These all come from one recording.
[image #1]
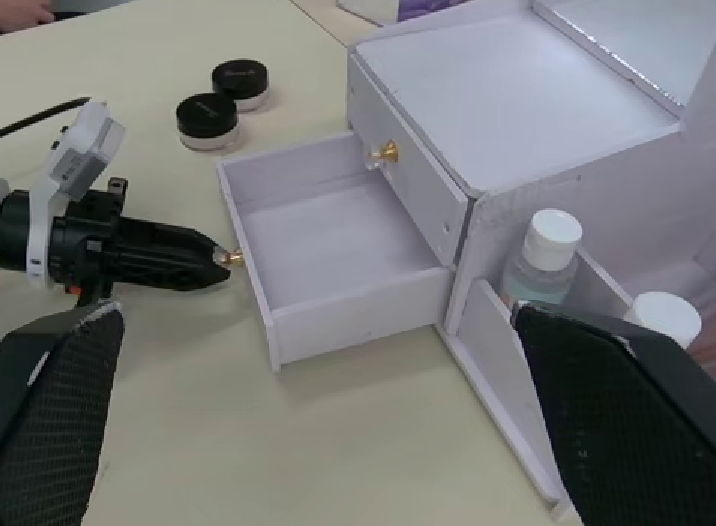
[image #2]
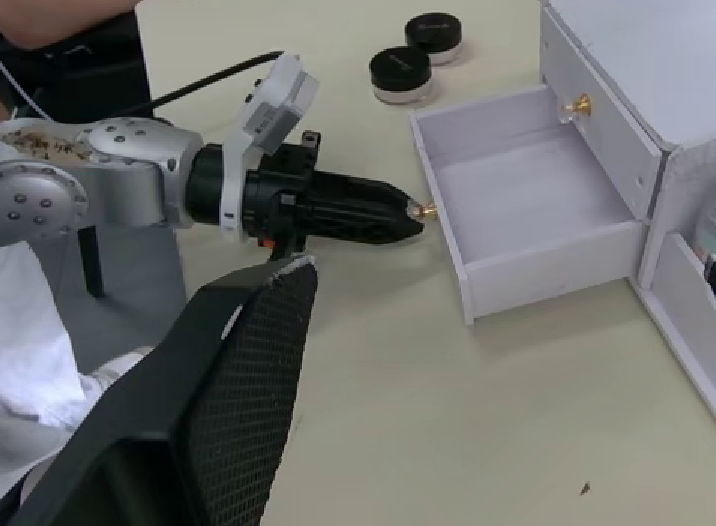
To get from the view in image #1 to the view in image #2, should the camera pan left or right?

left

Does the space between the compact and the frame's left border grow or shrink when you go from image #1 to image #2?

grow

